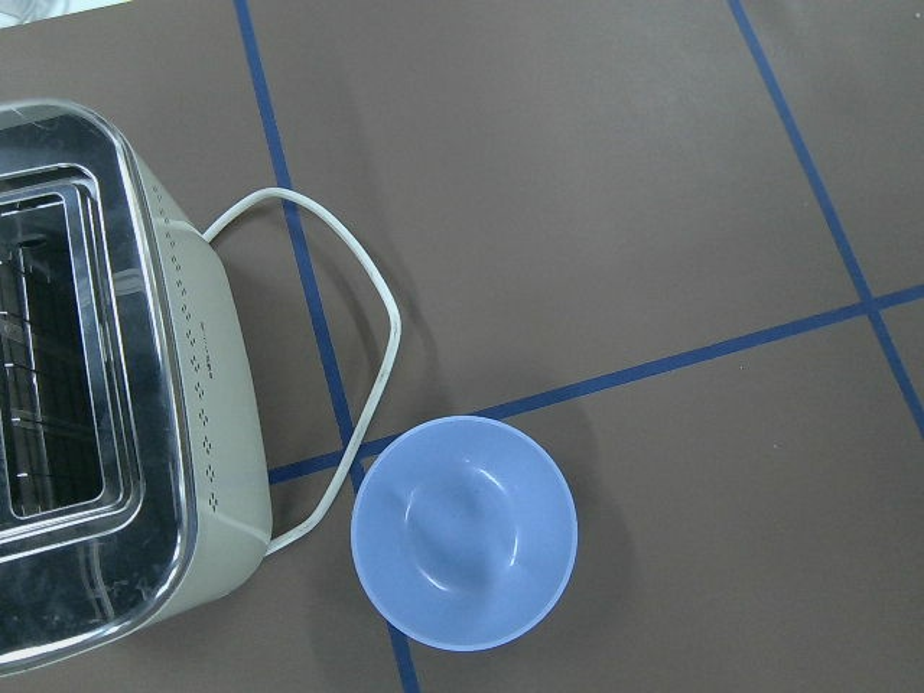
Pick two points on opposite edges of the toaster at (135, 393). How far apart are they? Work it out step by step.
True size ≈ 21.5 cm
Edges: (135, 155), (135, 628)
Size in the image = 628 - 155 = 473 px
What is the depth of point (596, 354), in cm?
48.9
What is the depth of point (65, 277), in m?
0.365
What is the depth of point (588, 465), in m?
0.472
